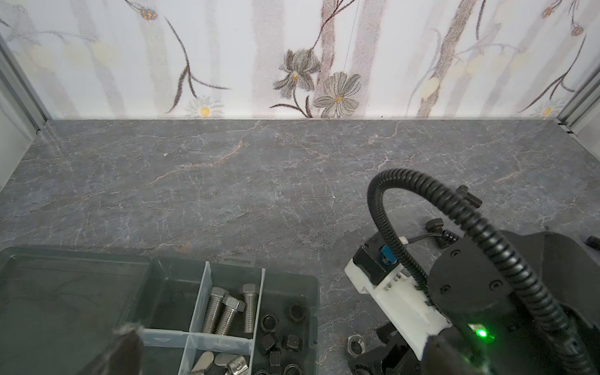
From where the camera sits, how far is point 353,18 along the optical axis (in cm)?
51.2

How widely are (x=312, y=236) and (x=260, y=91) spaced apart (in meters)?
0.312

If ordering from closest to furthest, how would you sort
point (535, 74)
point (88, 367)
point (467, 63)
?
point (88, 367) < point (467, 63) < point (535, 74)

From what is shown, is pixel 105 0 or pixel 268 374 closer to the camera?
pixel 268 374

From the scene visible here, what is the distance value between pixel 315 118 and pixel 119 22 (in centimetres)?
40.2

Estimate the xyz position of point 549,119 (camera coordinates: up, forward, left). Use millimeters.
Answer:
(162, 758, -628)

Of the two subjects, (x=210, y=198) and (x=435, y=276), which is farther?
(x=210, y=198)

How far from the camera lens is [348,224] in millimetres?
444

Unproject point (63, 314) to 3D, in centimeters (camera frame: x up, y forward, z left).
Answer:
(-13.9, 30.9, 27.7)

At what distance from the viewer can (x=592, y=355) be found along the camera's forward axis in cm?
12.7

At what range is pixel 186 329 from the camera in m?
0.317

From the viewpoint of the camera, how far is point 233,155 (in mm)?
503

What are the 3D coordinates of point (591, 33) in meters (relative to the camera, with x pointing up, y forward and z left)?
(0.298, 0.622, -0.599)

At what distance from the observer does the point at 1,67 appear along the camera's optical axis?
42.3cm

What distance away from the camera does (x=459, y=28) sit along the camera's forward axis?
22.17 inches

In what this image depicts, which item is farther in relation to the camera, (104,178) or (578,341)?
(104,178)

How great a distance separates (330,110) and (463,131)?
29.0cm

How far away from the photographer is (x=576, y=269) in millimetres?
136

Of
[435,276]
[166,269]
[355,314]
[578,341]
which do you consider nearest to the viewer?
[578,341]

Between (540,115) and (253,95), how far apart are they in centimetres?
72.7

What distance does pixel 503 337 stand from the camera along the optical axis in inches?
5.58

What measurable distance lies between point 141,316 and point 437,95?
0.685 meters

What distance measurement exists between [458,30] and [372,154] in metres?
0.279
